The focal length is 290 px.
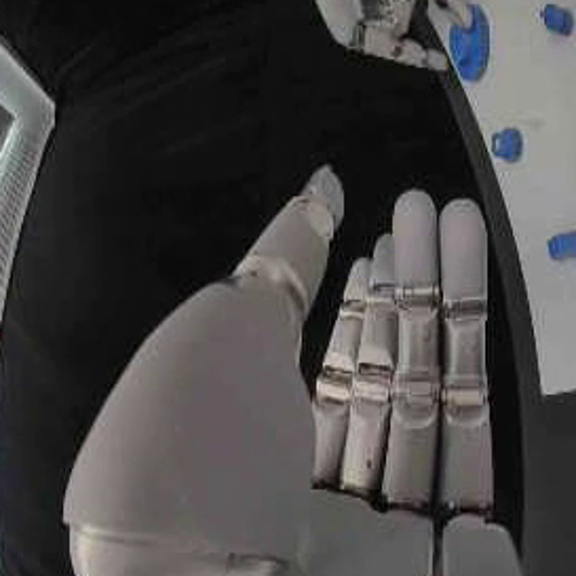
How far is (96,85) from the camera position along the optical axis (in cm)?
130.4

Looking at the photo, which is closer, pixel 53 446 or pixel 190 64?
pixel 53 446

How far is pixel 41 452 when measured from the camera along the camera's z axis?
0.667m

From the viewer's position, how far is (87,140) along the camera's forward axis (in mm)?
1128

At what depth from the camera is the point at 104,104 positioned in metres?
1.200

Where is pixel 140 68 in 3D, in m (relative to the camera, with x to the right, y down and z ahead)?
(-0.747, -0.924, 1.230)

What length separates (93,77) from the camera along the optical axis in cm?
131.9

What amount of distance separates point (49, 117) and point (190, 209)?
1308mm

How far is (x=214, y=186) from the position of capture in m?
0.861

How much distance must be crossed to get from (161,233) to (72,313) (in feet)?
1.275

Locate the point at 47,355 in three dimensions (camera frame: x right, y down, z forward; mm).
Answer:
(-834, 167, 779)

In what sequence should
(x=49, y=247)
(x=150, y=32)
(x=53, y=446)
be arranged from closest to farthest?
(x=53, y=446) → (x=49, y=247) → (x=150, y=32)

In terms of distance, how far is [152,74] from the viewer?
117.8 cm

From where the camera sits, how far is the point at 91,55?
1260mm

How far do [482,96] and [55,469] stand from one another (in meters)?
1.160

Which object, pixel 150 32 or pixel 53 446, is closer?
pixel 53 446

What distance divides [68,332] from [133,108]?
83.5 cm

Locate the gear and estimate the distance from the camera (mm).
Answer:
(469,41), 211 mm
